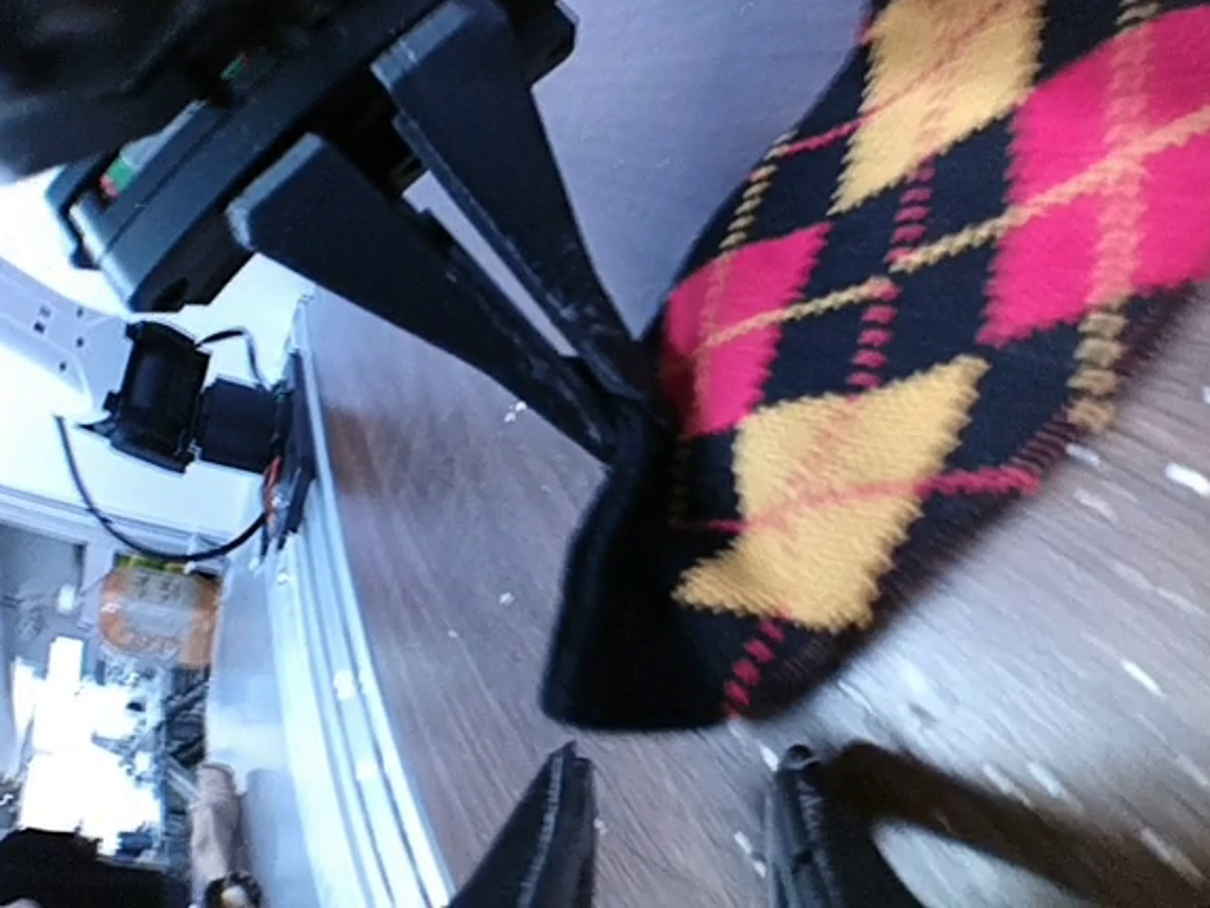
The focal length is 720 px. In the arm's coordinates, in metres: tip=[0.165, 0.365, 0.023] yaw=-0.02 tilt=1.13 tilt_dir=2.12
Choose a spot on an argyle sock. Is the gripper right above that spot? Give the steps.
Argyle sock: pixel (1069, 106)
Where the gripper would land: (754, 772)
Offset right in the image ≈ 0.073 m
Offset up in the image ≈ 0.077 m
Image right, in the arm's axes = (cos(yaw), sin(yaw)) = (cos(-0.02), sin(-0.02)) = (1.000, -0.020)
Image up, in the arm's axes = (-sin(yaw), cos(yaw)) = (0.020, 1.000)
Move = offset right * image right + offset up * image up = 0.073 * (1.000, -0.020) + 0.077 * (0.020, 1.000) = (0.075, 0.076) m
Goal = tip + move = (0.165, 0.365) + (0.075, 0.076) = (0.240, 0.441) m
Length of the move = sqrt(0.075^2 + 0.076^2) = 0.107 m
Lined up (within 0.02 m)? 0.107 >= 0.02, so no
